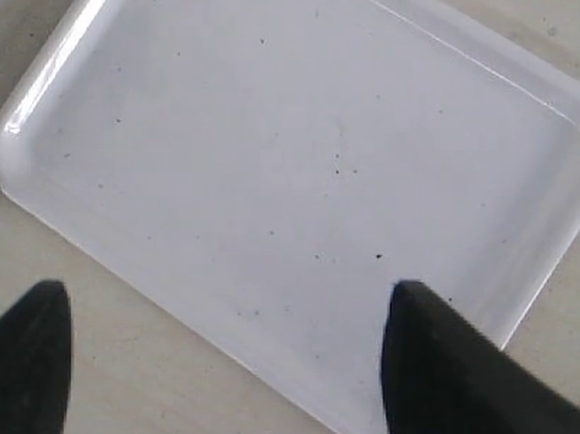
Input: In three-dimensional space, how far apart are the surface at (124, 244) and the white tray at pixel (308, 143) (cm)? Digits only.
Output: 10.5
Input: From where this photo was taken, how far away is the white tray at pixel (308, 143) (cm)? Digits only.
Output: 34.7
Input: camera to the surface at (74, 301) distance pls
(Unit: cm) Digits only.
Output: 35.0
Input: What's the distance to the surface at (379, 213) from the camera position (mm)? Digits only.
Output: 346
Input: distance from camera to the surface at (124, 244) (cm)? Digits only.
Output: 34.9
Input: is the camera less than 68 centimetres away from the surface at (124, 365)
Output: Yes
